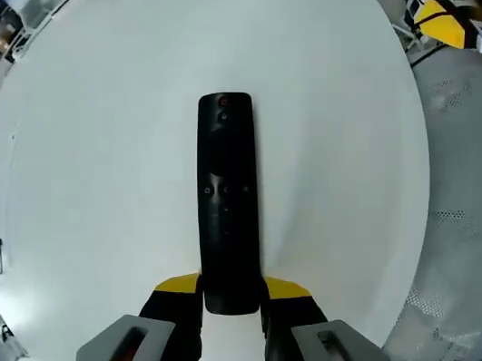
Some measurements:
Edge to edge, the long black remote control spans 35 millimeters.
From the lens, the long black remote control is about 112 millimeters away.
